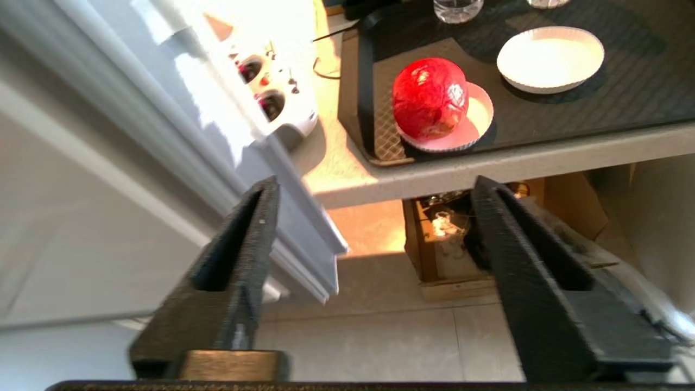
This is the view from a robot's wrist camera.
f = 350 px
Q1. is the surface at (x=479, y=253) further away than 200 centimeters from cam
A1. no

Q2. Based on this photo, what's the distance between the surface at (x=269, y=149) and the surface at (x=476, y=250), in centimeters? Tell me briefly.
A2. Measured point to point, the surface at (x=269, y=149) and the surface at (x=476, y=250) are 103.4 centimeters apart.

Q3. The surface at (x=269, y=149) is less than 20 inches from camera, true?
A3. yes

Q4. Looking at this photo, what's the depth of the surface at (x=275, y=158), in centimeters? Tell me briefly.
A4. The surface at (x=275, y=158) sits 27.3 centimeters from the camera.

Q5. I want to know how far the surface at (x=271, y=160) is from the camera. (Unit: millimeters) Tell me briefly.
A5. Measured from the camera, the surface at (x=271, y=160) is 273 millimeters away.

